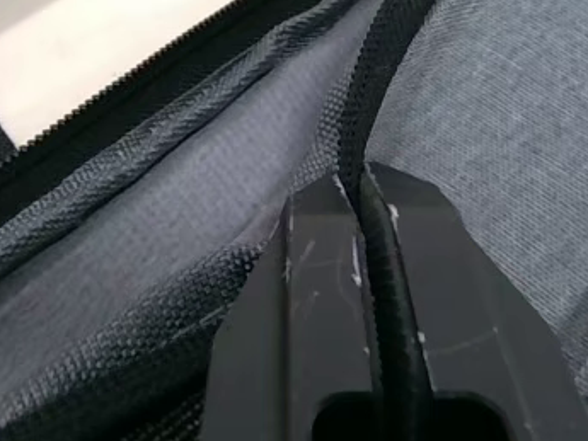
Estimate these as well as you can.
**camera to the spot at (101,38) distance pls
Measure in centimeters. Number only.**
13.2

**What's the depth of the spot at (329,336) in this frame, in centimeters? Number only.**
6.4

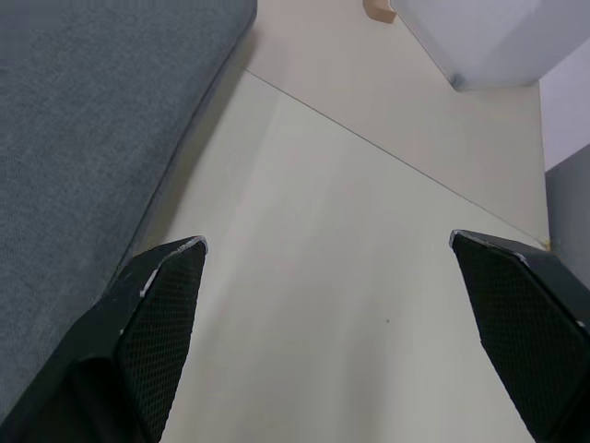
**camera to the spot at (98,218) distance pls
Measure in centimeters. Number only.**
16.0

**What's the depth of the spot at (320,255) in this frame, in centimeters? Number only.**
24.0

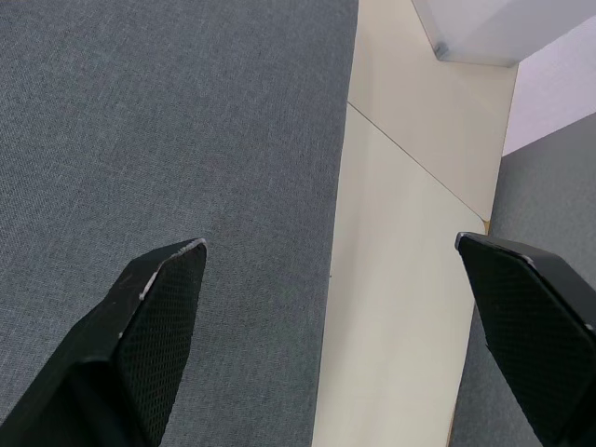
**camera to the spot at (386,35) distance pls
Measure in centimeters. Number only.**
40.9

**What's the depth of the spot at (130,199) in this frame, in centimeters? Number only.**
17.1

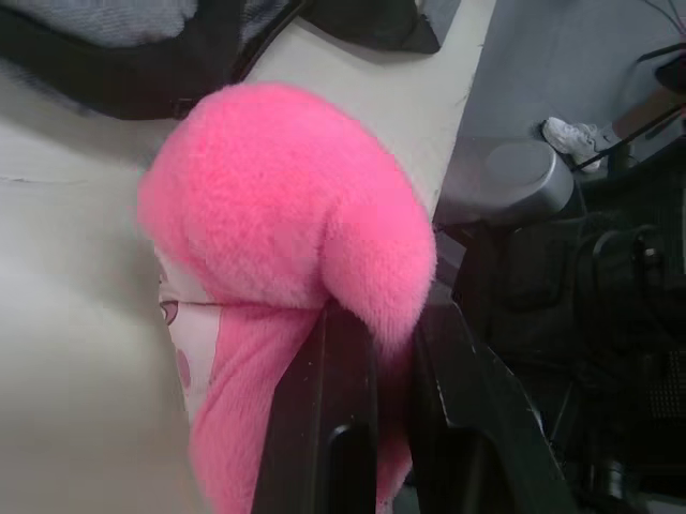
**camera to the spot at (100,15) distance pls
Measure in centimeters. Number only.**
9.5

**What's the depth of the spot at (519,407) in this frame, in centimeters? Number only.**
6.2

